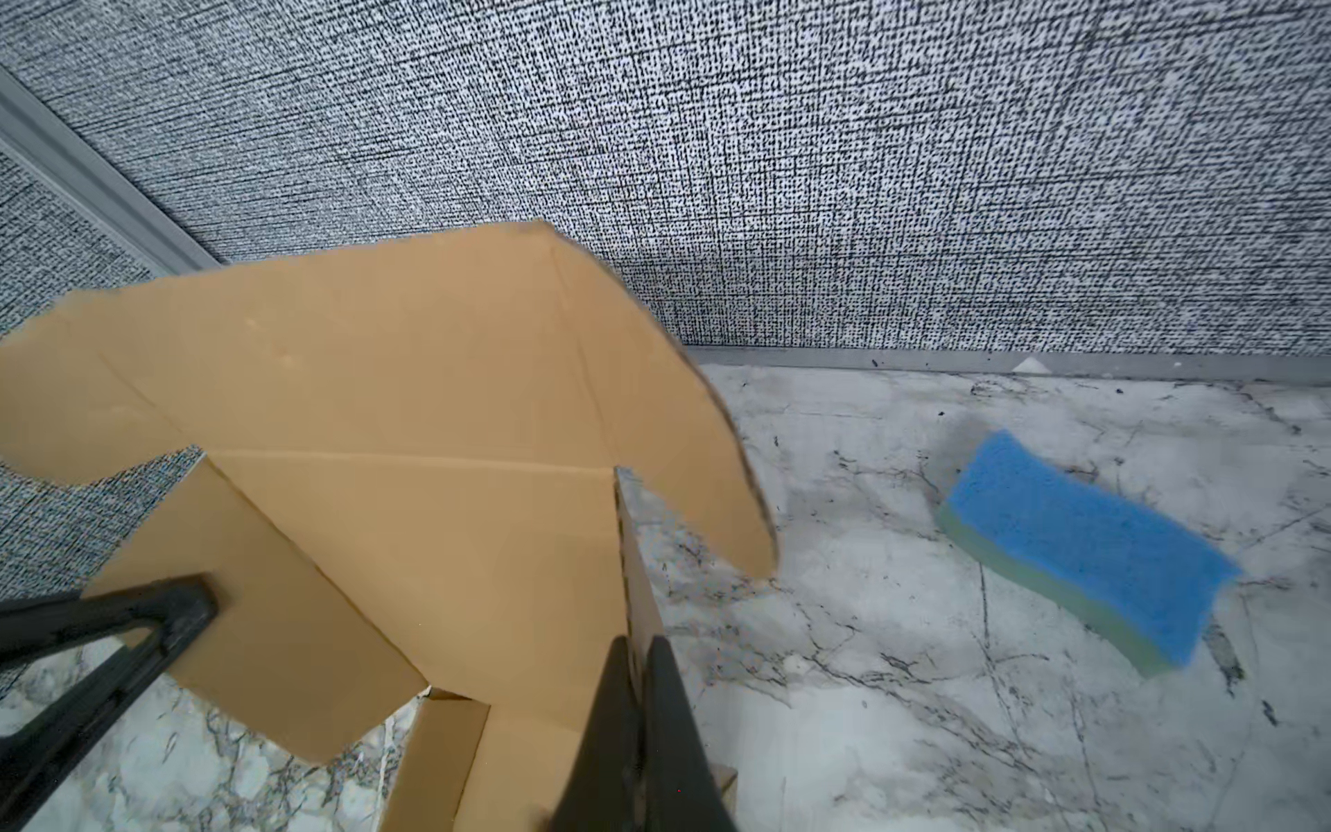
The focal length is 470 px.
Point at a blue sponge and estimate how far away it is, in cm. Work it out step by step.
Position in the image: (1079, 548)
Opposite edges: (1054, 600), (1120, 498)
Apparent size = sqrt((1120 - 1054)^2 + (600 - 498)^2) = 121 px
Physical size ≈ 6.0 cm
Depth = focal length * physical size / apparent size = 470 * 6.0 / 121 = 23.3 cm
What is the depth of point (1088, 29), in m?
0.22
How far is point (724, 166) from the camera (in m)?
0.32
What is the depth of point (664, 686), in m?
0.08
